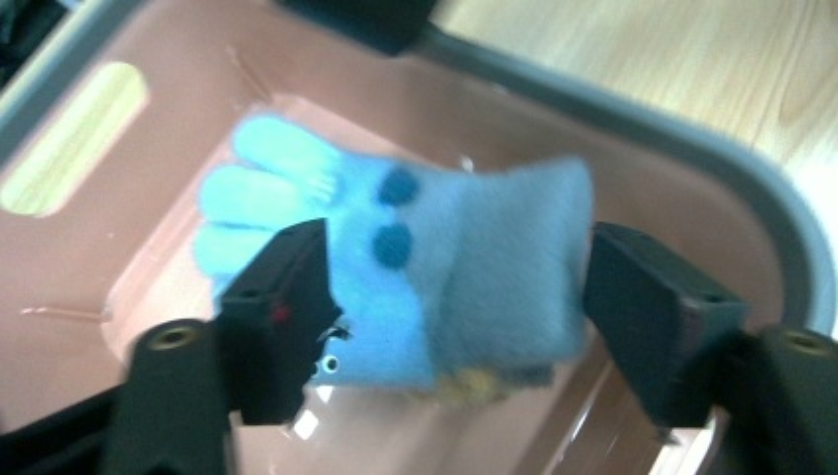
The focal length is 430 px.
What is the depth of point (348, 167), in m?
0.14
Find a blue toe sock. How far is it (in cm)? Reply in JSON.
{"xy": [425, 268], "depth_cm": 12.8}
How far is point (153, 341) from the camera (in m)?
0.07
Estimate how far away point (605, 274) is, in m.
0.09
